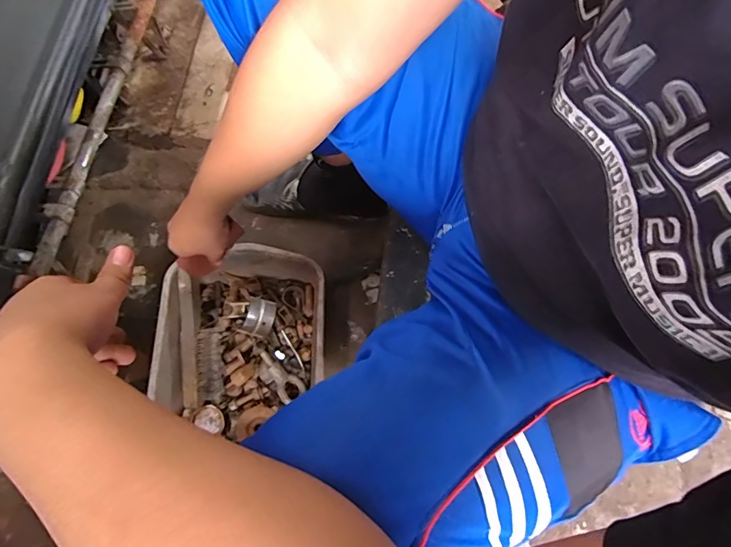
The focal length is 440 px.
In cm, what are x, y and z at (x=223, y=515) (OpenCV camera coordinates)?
(-6.1, 10.4, 18.7)

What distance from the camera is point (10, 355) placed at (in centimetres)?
22.2

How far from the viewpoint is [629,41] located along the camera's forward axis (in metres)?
0.194

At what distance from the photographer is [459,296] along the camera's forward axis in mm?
437

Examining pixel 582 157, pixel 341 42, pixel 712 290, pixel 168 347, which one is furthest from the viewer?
pixel 168 347

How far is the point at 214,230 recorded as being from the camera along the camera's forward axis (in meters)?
0.551

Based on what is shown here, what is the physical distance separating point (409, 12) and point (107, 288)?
290mm

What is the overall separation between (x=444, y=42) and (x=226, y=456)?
0.381 m

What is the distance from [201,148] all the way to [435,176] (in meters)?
0.629

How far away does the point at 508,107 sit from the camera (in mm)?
325

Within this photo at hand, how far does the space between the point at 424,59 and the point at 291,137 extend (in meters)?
0.142

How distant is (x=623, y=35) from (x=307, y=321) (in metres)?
0.640

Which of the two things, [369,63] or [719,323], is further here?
[369,63]

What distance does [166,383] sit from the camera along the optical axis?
0.675 m

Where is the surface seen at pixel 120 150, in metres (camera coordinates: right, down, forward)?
(-0.508, -0.255, 0.906)

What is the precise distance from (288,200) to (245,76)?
1.386 ft

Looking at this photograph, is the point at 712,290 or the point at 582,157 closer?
the point at 712,290

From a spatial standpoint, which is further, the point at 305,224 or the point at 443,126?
the point at 305,224

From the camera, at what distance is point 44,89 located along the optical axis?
0.570 metres

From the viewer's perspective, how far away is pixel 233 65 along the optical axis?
975 millimetres

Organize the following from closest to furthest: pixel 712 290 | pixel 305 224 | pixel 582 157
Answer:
pixel 712 290 < pixel 582 157 < pixel 305 224

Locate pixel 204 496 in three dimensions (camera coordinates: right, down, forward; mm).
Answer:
(-71, 98, 193)

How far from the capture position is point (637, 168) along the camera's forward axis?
0.226 metres
